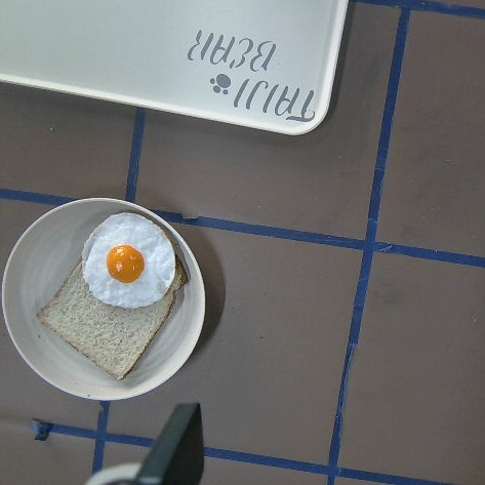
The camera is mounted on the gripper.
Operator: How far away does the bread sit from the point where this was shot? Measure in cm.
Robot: 47.5 cm, roughly.
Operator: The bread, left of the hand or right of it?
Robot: Going by the photo, left.
